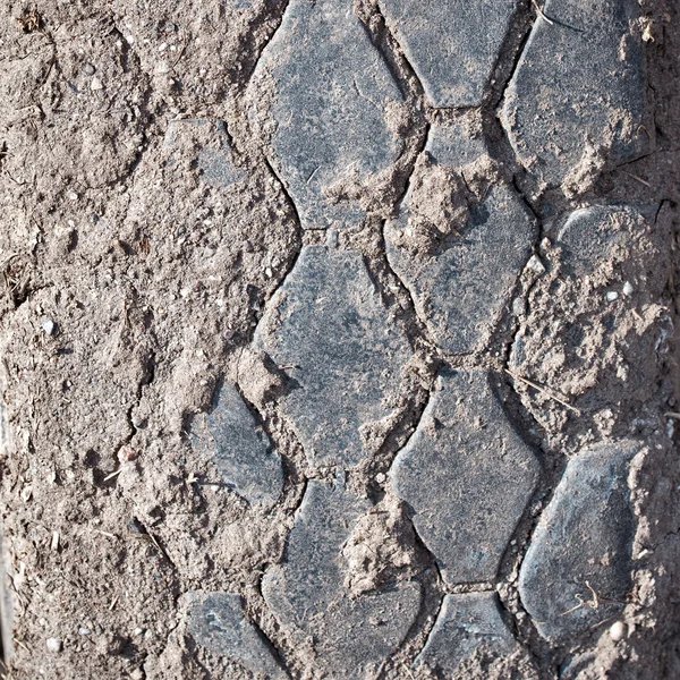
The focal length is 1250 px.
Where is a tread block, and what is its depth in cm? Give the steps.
Pixel: (458, 253)
Edge pixels: (451, 126), (467, 353)
Size in pixels = sqrt((467 - 451)^2 + (353 - 126)^2) = 228 px
Physical size: about 5.5 cm
Distance = focal length * physical size / size in pixels = 1250 * 5.5 / 228 = 30.2 cm
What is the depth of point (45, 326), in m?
0.312
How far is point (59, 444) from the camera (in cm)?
31.6
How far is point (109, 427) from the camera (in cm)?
31.2
